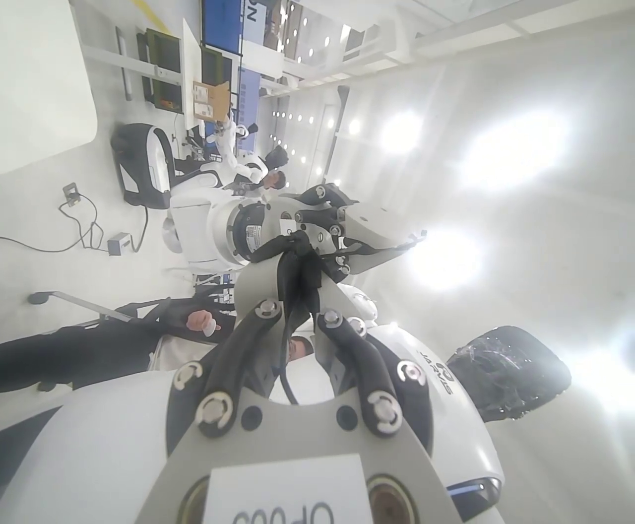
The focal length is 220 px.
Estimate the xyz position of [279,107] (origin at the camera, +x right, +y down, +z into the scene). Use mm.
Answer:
(-795, -4678, 6802)

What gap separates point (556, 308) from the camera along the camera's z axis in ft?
9.51

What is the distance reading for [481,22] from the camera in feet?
11.66

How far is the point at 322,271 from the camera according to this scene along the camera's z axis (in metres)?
0.12

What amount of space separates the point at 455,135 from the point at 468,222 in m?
1.59

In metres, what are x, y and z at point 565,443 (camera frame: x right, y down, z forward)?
(3.457, 2.428, 2.934)

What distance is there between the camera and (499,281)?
11.011 ft

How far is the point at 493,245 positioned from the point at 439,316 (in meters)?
1.45

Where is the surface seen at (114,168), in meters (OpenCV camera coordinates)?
(-1.527, -0.730, 1.770)

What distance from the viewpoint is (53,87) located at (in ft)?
1.01

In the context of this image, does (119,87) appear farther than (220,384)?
Yes

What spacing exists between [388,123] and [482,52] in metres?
1.73

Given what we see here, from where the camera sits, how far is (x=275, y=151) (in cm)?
217.1

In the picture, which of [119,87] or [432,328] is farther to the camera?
[432,328]

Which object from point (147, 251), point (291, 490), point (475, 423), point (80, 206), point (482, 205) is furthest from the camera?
point (482, 205)

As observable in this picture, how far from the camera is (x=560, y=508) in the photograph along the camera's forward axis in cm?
294.9

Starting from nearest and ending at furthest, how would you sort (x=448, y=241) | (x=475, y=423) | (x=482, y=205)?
1. (x=475, y=423)
2. (x=482, y=205)
3. (x=448, y=241)

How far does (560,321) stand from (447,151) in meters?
3.09

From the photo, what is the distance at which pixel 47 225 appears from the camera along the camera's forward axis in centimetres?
118.9

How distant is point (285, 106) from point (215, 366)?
27.067 ft

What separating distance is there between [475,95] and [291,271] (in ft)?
17.63

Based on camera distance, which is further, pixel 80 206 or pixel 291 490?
pixel 80 206

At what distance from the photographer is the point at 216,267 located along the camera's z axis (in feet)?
0.89
